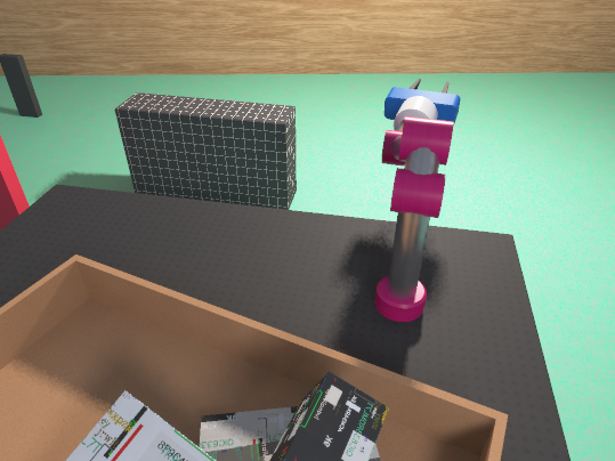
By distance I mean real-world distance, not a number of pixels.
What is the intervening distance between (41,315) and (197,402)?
256 mm

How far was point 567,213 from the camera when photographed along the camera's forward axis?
2.111m

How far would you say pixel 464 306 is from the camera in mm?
725

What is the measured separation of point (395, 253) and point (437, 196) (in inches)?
4.41

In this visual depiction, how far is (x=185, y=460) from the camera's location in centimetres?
44.2

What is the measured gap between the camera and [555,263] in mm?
1835

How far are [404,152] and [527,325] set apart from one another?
0.320m

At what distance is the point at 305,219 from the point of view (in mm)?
911

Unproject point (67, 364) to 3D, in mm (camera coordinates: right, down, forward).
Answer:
(-310, 174, 635)

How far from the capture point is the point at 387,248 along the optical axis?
2.759ft

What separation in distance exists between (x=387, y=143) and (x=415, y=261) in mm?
220

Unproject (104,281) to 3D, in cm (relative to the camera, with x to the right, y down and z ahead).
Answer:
(-28.4, 7.1, 68.9)

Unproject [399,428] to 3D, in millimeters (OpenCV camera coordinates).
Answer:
(108, 231, 558)

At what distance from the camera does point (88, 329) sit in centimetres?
68.4

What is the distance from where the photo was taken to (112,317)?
27.64 inches

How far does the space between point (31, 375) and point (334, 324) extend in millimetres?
398

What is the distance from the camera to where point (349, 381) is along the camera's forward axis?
0.563m

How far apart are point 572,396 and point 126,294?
1269mm
